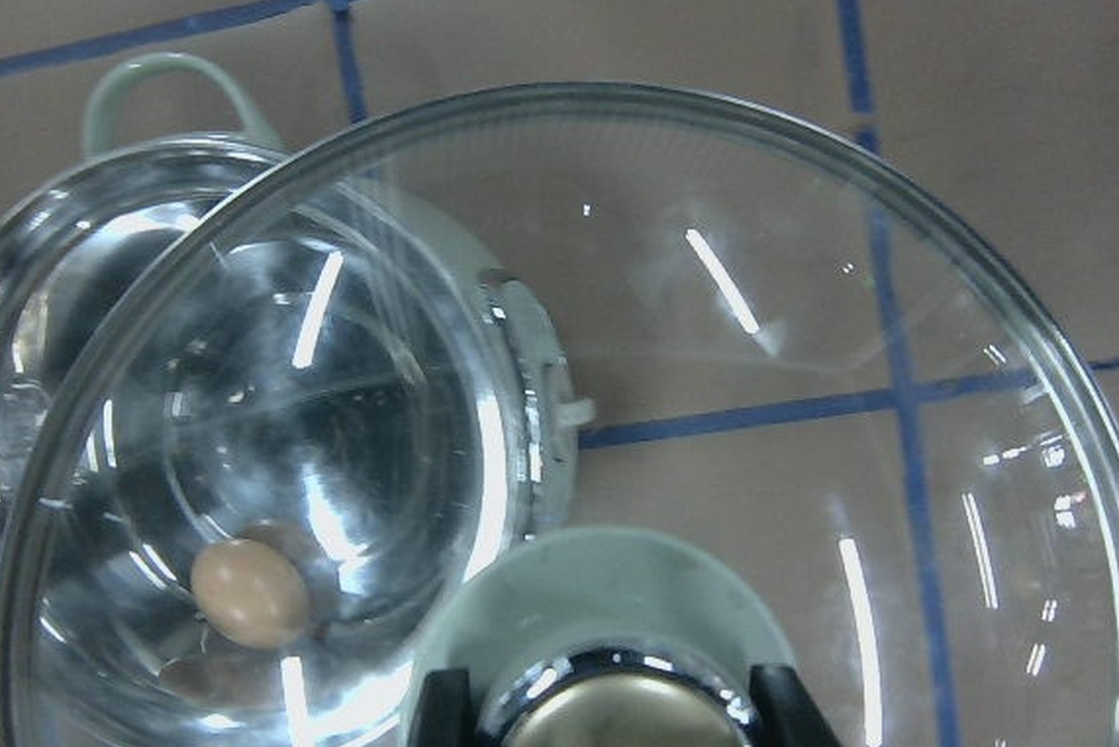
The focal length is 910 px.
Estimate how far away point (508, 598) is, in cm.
16.4
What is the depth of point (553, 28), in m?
0.436
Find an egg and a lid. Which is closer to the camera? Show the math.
Egg: pixel (251, 595), depth ~ 35.8 cm
Lid: pixel (843, 404), depth ~ 43.4 cm
Depths: 35.8 < 43.4
Closer: egg
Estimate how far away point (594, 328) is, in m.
0.448
